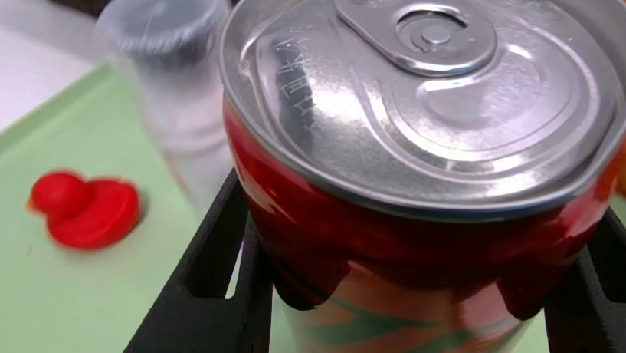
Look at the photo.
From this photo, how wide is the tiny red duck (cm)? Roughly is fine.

4 cm

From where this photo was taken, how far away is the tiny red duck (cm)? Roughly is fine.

27 cm

